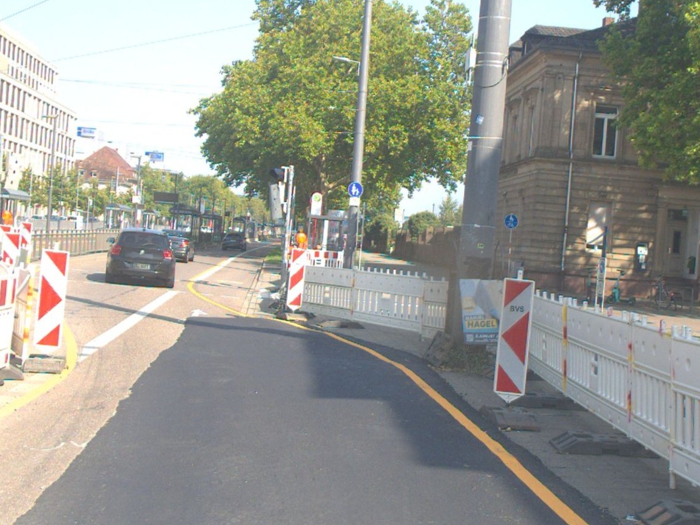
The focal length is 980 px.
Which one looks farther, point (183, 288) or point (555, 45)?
point (555, 45)

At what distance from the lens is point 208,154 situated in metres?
57.9

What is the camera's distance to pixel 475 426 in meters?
8.23

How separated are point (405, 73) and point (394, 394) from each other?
166ft

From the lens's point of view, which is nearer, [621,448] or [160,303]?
[621,448]

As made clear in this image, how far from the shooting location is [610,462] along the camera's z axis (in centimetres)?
763

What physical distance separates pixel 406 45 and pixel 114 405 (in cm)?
5007

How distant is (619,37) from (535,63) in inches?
148

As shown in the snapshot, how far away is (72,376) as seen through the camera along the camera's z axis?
10751 millimetres

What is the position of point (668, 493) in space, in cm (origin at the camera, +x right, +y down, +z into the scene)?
(219, 152, 673)

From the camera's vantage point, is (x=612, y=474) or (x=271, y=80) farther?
(x=271, y=80)

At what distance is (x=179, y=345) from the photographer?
13856 millimetres

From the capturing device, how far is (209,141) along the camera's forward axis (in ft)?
190

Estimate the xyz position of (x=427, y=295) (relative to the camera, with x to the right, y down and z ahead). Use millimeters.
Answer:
(1316, 528, 16573)

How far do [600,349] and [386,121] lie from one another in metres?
50.8

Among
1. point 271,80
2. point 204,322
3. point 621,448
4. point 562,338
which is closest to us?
point 621,448

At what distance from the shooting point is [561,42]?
41026 mm

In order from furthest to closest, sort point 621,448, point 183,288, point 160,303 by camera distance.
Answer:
1. point 183,288
2. point 160,303
3. point 621,448

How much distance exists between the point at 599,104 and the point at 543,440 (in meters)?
35.4

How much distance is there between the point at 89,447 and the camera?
747cm

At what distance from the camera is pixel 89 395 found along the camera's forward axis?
32.0 ft

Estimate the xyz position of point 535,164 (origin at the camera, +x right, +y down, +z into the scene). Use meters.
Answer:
(7.94, -4.01, 41.72)

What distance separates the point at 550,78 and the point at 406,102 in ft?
53.4
